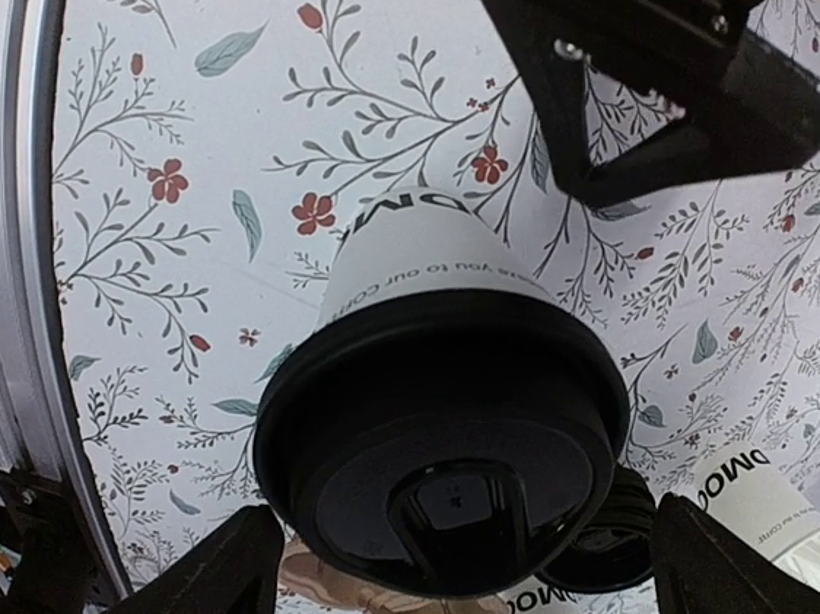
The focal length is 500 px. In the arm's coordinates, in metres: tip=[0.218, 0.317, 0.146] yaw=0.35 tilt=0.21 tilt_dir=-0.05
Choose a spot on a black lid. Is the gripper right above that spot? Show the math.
Black lid: at (441, 439)
Where the gripper would land: (457, 507)
Offset right in the image ≈ -0.003 m
Offset up in the image ≈ 0.024 m
Image right, in the arm's axes = (cos(yaw), sin(yaw)) = (cos(0.35), sin(0.35)) = (0.939, 0.343)
Image up, in the arm's axes = (-sin(yaw), cos(yaw)) = (-0.343, 0.939)
Move = offset right * image right + offset up * image up = -0.003 * (0.939, 0.343) + 0.024 * (-0.343, 0.939) = (-0.011, 0.022) m
Goal = tip + move = (0.218, 0.317) + (-0.011, 0.022) = (0.207, 0.339) m
Distance to move = sqrt((-0.011)^2 + 0.022^2) = 0.025 m
Lined up (within 0.02 m)? 0.025 >= 0.02, so no
